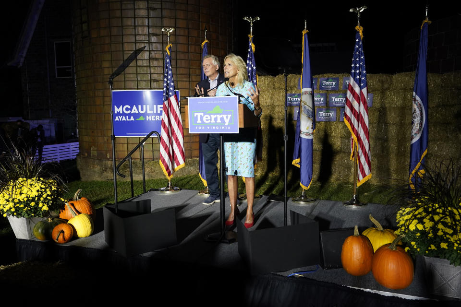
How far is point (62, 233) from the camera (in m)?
3.51
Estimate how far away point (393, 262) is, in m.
2.50
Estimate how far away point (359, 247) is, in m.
2.71
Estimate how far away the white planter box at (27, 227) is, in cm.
366.0
